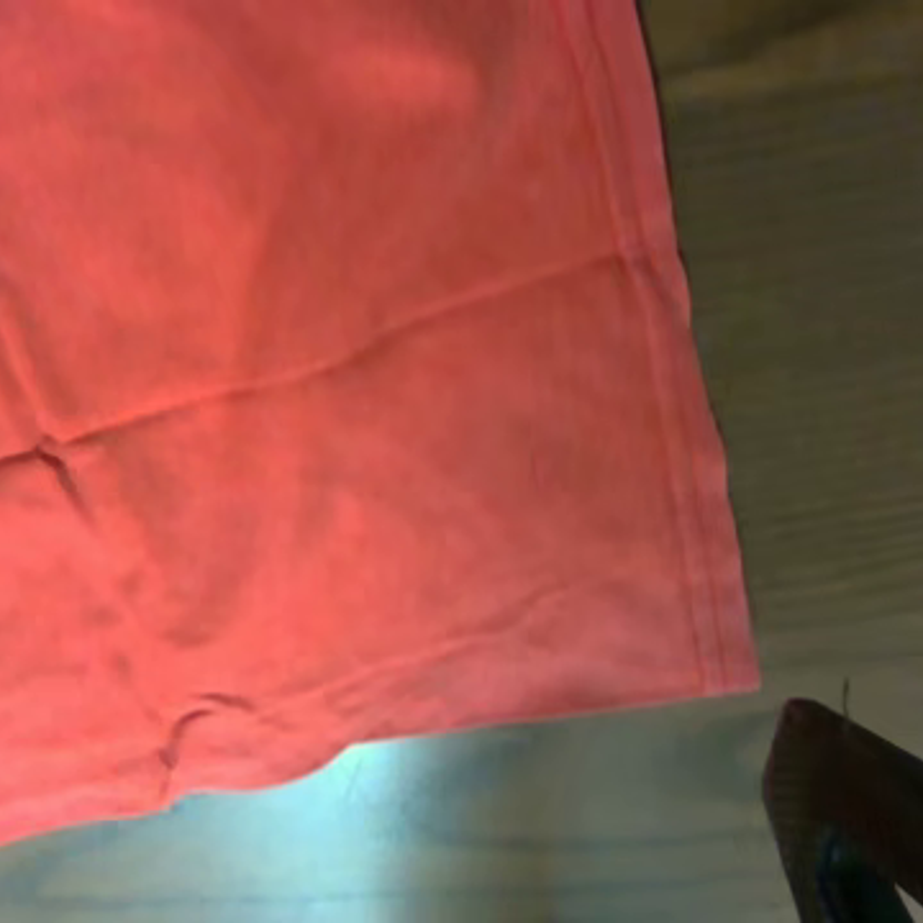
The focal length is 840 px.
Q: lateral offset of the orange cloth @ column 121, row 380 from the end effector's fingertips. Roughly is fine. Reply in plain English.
Just about 59 mm to the left.
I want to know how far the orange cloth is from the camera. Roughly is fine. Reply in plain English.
It's 206 mm away.
